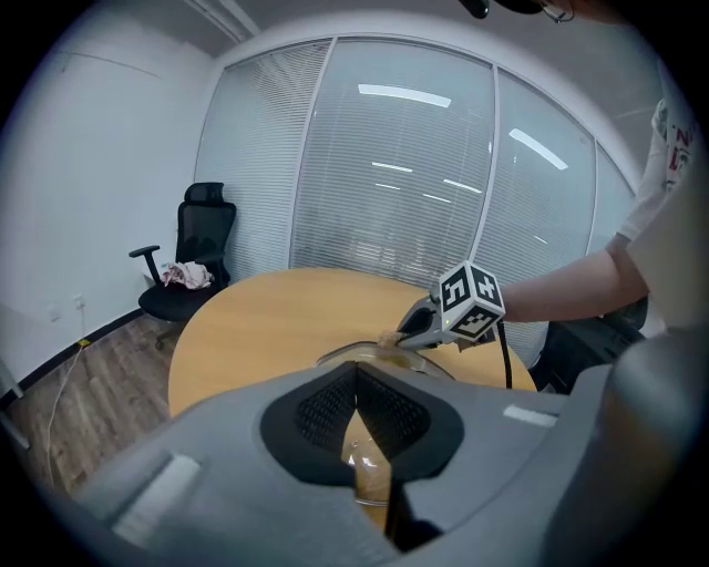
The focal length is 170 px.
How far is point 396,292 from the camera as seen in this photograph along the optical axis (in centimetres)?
75.8

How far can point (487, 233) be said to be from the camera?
0.798m

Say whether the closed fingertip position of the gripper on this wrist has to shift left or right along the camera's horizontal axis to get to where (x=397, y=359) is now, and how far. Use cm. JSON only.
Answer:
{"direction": "right", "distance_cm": 8.1}

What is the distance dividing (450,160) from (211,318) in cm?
122.5

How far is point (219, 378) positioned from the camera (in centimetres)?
20.4

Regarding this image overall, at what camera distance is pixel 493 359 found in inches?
15.31

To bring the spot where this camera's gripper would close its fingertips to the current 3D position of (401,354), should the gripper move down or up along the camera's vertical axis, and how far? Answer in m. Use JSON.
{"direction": "down", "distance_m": 0.102}

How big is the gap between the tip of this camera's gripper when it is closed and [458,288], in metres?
0.174

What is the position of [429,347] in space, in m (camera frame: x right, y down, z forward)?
(0.136, 0.121, 0.280)

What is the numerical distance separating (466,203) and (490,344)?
0.749 metres

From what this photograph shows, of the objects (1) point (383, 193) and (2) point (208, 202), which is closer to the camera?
(1) point (383, 193)

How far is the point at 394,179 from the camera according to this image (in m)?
0.823

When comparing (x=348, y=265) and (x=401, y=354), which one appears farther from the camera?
(x=348, y=265)

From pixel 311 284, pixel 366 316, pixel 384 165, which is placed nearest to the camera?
pixel 366 316

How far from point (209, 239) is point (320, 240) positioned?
854mm

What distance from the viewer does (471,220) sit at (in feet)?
2.642

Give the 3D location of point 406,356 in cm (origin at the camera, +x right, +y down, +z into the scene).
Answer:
(10.9, 16.0, 33.1)

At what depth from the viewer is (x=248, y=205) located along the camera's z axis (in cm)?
102.1

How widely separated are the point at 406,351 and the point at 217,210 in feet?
4.719

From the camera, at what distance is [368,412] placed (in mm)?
93

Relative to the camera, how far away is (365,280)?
0.835 m

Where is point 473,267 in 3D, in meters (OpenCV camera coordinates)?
(0.167, -0.020, 0.206)

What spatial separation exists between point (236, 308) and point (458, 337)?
1.640 ft

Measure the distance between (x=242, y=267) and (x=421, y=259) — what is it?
1320 mm

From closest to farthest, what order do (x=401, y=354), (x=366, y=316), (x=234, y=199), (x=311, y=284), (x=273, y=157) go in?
(x=401, y=354)
(x=366, y=316)
(x=311, y=284)
(x=273, y=157)
(x=234, y=199)

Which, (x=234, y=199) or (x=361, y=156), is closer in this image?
(x=361, y=156)

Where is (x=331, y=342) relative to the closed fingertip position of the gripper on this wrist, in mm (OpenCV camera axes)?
(-60, 85, 250)
